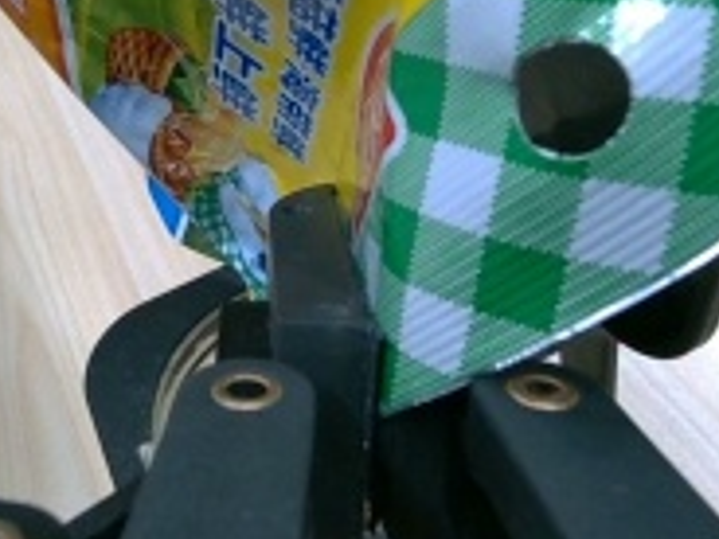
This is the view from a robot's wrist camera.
How far away does the surface at (267, 80) sit from the point where this was shot?
(A) 0.072 m
(B) 0.045 m
(C) 0.115 m

C

How far away does the surface at (17, 490) sit from the point where this was shot?
(A) 0.141 m
(B) 0.238 m

B

How far away does the surface at (33, 384) sit from the point where this was shot?
(A) 0.151 m
(B) 0.261 m
(C) 0.088 m
(D) 0.451 m

B

How far away does the surface at (634, 439) sit from the point where this was shot?
(A) 0.016 m
(B) 0.008 m
(C) 0.034 m
(D) 0.072 m

D

